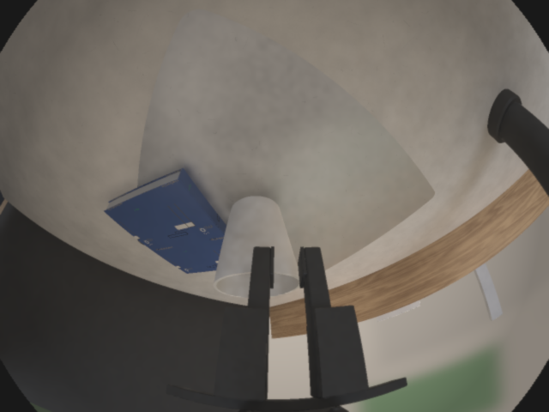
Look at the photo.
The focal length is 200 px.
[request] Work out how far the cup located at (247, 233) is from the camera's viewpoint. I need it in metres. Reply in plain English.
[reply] Relative to the camera, the cup located at (247, 233) sits at a depth of 0.185 m.
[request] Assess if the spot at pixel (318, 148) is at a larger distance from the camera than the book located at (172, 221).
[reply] no
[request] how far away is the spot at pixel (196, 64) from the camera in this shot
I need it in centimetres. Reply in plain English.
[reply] Relative to the camera, the spot at pixel (196, 64) sits at a depth of 11.2 cm.
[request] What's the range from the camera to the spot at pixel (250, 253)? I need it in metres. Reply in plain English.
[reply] Along the camera's viewing axis, the spot at pixel (250, 253) is 0.167 m out.
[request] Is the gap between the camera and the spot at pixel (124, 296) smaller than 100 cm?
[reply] yes
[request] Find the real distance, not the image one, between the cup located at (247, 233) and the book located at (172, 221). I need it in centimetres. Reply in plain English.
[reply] Measured in 3D, the distance from the cup located at (247, 233) to the book located at (172, 221) is 11.0 cm.
